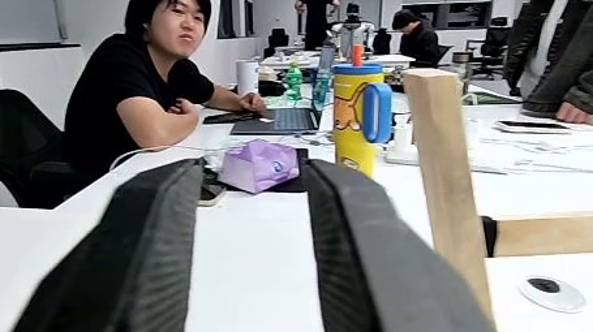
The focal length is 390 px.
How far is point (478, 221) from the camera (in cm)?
23.0
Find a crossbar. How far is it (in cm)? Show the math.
Location: (571, 232)
Edges: (571, 211), (574, 252)
Span in pixels = √((574 - 571)² + (252 - 211)²) = 41 px
Real span ≈ 2.5 cm
Distance from the camera = focal length · real span / span in pixels = 390 · 2.5 / 41 = 23.8 cm
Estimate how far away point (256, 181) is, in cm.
65.2
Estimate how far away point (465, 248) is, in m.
0.232
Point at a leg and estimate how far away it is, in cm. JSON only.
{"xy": [448, 180], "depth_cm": 22.6}
